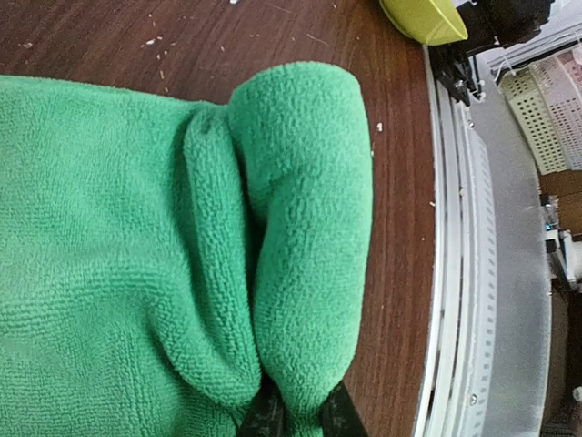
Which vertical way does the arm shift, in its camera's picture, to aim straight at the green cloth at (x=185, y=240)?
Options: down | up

up

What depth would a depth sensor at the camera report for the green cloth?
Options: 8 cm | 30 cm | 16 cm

8 cm

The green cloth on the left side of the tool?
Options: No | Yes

Yes

